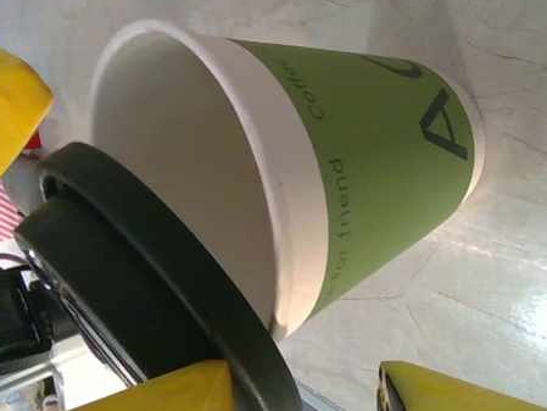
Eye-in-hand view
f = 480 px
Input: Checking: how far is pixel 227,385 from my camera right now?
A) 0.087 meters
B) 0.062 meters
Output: A
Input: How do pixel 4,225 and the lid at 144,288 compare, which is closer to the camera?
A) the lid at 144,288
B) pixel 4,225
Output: A
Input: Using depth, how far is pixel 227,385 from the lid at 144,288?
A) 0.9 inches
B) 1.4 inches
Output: A
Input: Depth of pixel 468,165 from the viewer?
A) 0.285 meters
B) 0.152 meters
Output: B
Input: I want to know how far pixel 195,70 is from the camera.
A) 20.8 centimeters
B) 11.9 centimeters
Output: B
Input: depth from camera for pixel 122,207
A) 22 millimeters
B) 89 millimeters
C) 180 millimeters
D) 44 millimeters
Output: B
